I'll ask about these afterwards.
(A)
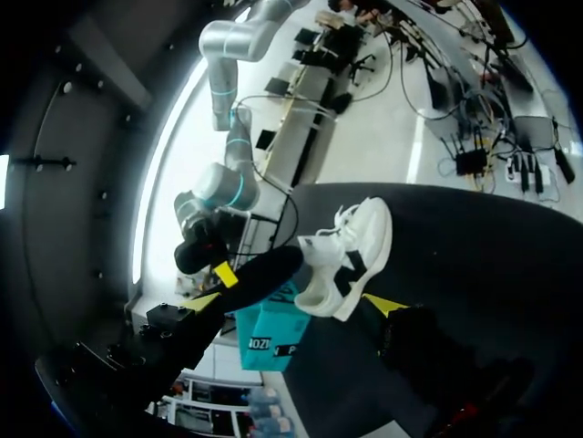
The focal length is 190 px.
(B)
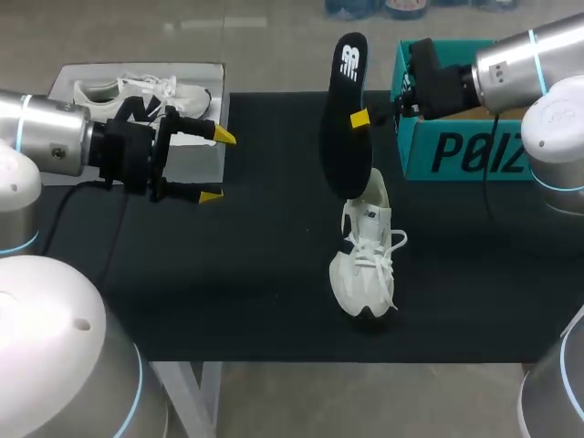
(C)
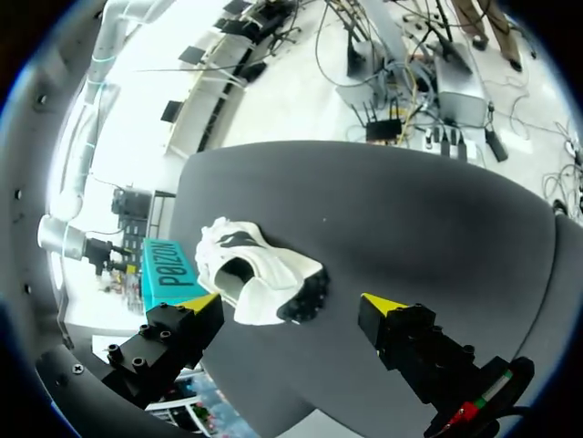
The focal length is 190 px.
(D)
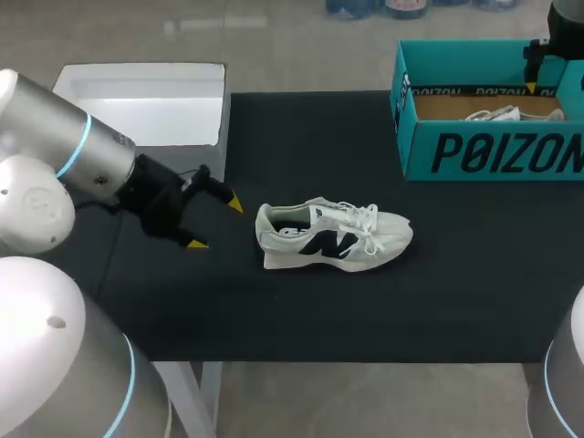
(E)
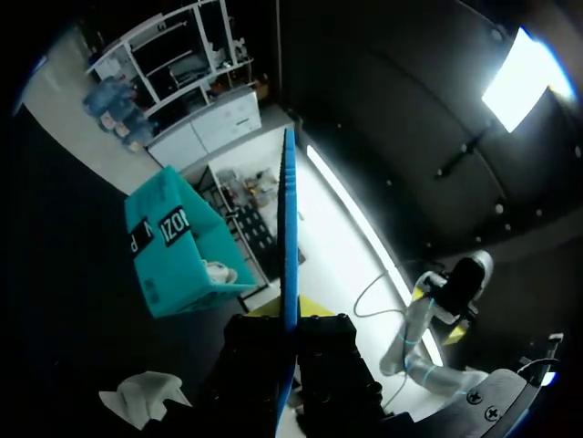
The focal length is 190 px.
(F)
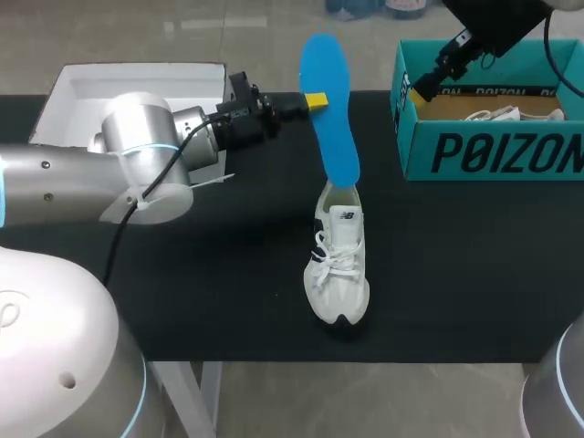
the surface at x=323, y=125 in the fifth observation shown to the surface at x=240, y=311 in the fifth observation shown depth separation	273.2cm
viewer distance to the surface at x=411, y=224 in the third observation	17.8cm
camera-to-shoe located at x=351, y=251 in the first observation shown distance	35.3cm
